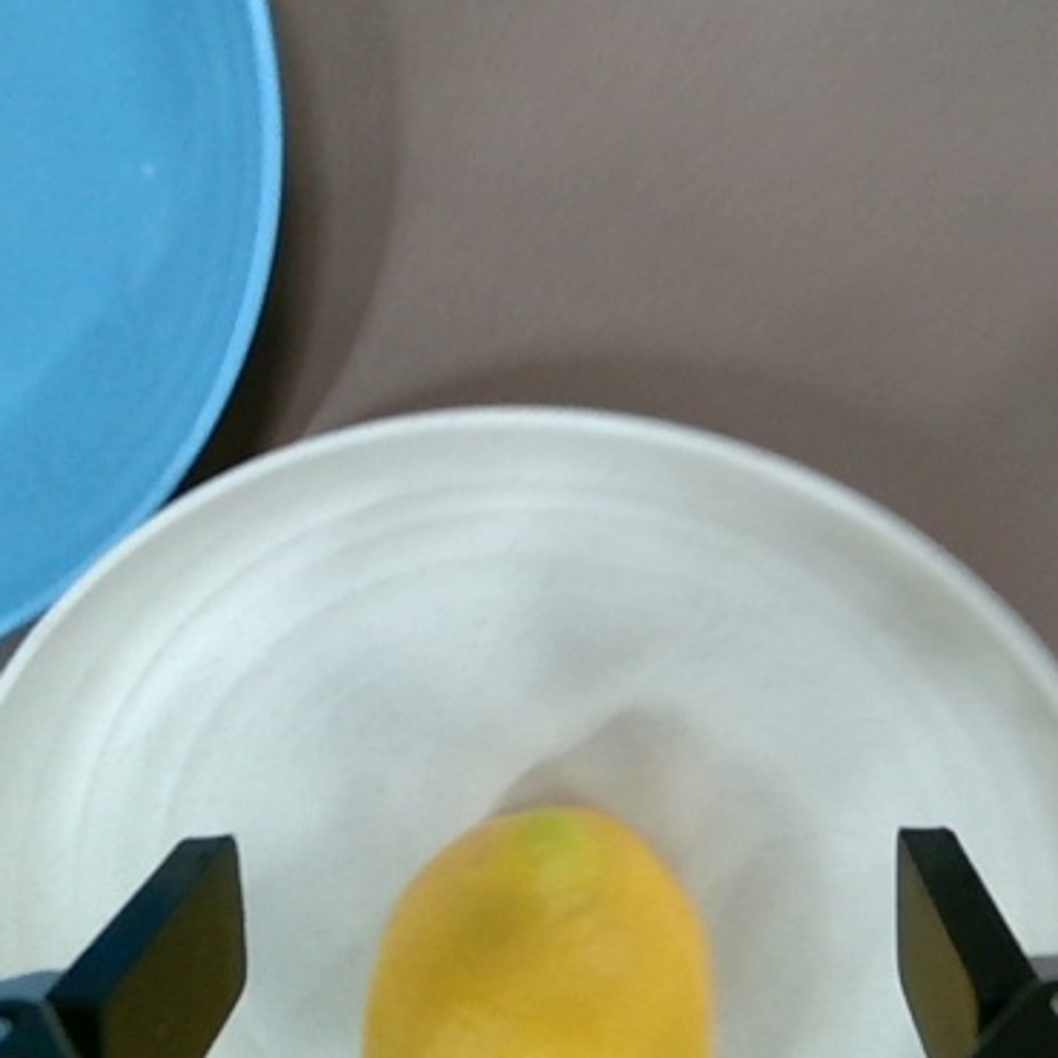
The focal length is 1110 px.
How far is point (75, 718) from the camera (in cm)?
20.4
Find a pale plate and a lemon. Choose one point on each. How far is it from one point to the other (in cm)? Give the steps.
Pale plate: pixel (296, 703), depth ≈ 21.3 cm
Lemon: pixel (543, 973), depth ≈ 17.3 cm
Difference in the image plane ≈ 6.1 cm
Depth difference = 21.3 - 17.3 = 4.0 cm
Total distance = √(difference in the image plane² + depth difference²) = √(6.1² + 4.0²) = 7.3 cm
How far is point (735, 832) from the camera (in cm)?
21.5
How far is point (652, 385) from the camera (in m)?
0.211
